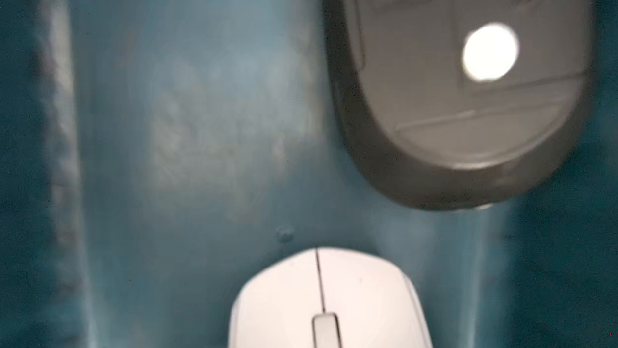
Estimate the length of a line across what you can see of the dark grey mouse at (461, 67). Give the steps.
Physical span ~ 5.3 cm
Edge pixels: (331, 67), (591, 67)
Span in the image = 591 - 331 = 260 px
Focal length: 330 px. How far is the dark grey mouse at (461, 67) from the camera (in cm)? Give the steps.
Distance from the camera = focal length * physical span / span in the image = 330 * 5.3 / 260 = 6.7 cm
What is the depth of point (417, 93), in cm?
7.0
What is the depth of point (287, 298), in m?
0.091
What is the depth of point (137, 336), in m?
0.107
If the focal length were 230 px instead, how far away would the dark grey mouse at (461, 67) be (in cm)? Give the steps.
Distance from the camera = focal length * physical span / span in the image = 230 * 5.3 / 260 = 4.7 cm
